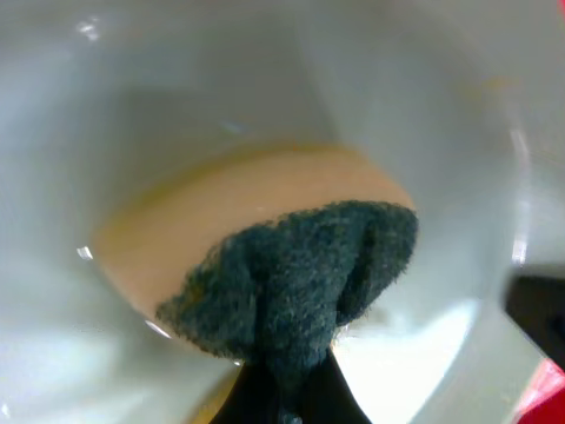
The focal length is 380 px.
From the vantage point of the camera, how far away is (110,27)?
0.067m

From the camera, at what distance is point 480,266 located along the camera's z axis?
0.425ft

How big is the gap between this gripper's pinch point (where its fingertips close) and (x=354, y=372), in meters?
0.038

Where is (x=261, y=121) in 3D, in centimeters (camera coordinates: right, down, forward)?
(-0.5, -2.0, 8.6)

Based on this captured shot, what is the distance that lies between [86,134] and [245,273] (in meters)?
0.041

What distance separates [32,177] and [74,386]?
0.158 ft

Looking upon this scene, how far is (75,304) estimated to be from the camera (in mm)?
82

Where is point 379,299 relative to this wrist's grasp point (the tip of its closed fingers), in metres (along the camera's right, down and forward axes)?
(0.028, -0.007, 0.020)

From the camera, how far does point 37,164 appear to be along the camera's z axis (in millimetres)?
72

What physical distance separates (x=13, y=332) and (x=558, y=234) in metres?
0.165

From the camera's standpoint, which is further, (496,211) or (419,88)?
(496,211)

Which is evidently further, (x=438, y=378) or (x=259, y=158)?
(x=438, y=378)

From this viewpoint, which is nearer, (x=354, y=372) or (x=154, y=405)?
(x=154, y=405)

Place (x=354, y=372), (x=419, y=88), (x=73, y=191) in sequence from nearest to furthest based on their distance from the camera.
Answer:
(x=73, y=191) < (x=419, y=88) < (x=354, y=372)

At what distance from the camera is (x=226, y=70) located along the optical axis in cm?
7.9

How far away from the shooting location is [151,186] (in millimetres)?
82

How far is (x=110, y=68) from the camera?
7.1 cm

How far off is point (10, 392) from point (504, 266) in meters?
0.147

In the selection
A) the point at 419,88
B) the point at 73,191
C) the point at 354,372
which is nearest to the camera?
the point at 73,191

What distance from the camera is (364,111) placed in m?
0.095

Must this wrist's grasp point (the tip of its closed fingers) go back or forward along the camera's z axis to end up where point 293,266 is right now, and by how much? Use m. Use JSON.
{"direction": "back", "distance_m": 0.019}

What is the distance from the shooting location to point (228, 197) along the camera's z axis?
0.267 ft

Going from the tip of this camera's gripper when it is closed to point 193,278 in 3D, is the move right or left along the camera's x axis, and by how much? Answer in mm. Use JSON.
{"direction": "left", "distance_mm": 20}

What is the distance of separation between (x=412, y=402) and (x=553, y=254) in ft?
0.242

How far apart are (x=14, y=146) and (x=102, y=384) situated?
0.183 ft

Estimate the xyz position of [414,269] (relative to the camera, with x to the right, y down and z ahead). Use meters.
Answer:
(0.041, 0.018, 0.118)

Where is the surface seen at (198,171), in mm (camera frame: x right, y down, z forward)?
(-18, -9, 84)
